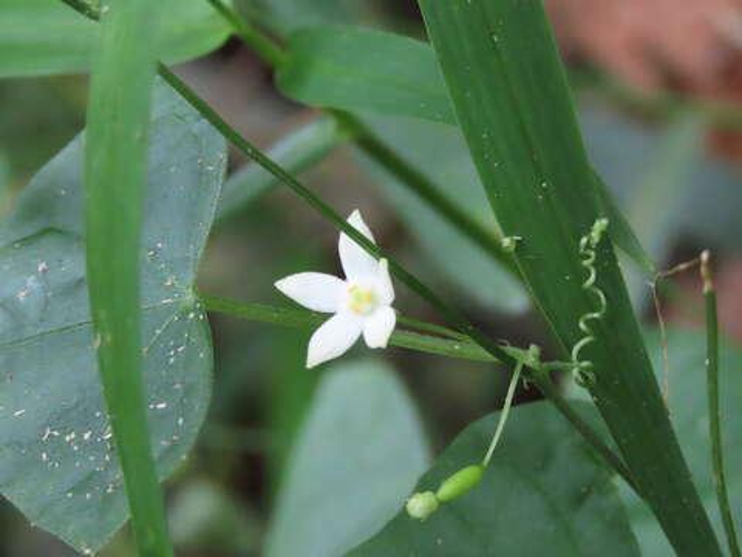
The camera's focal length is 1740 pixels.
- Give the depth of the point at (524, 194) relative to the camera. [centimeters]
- 21.6 centimeters or so.
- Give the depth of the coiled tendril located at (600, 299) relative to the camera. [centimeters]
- 21.9 centimeters or so.
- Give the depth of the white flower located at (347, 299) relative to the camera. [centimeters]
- 22.4 centimeters or so.
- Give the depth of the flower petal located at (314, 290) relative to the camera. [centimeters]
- 22.7 centimeters or so.
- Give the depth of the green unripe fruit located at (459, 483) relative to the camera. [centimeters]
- 21.6 centimeters or so.
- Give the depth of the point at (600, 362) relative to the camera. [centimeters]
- 22.1 centimeters or so.
